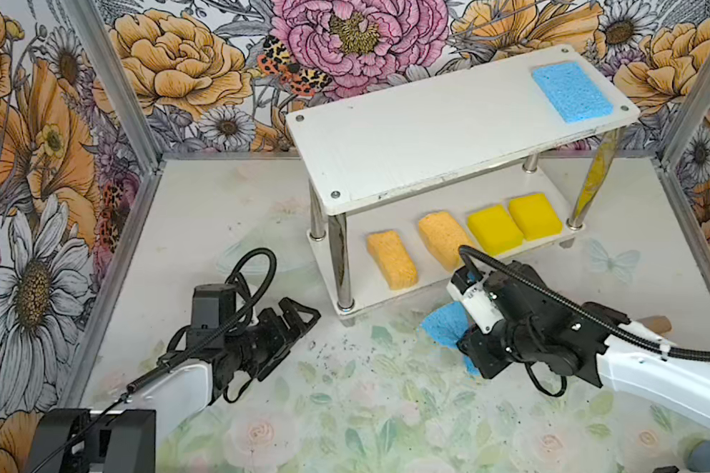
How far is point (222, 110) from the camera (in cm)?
119.2
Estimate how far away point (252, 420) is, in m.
0.863
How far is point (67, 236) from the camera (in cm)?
96.3
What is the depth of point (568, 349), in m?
0.593
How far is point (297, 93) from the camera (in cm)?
116.2
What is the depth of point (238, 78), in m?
1.132
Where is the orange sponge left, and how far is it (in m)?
(387, 247), 0.965 m
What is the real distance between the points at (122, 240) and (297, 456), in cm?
62.5
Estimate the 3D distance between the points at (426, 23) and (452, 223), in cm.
39.0
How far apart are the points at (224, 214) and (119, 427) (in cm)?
71.0
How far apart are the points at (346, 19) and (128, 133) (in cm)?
54.9
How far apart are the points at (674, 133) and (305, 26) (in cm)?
84.3
